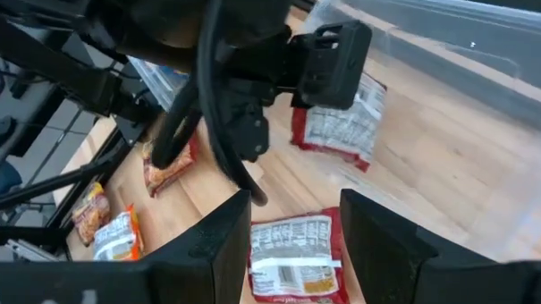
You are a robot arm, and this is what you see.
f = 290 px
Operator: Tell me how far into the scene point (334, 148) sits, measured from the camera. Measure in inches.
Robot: About 11.7 in
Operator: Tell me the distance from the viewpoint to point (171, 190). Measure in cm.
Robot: About 56.5 cm
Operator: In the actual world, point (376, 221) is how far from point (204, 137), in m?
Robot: About 0.509 m
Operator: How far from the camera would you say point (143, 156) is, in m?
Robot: About 0.588 m
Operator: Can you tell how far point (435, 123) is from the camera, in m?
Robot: About 0.365 m
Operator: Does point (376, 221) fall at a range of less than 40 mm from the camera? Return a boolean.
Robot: False
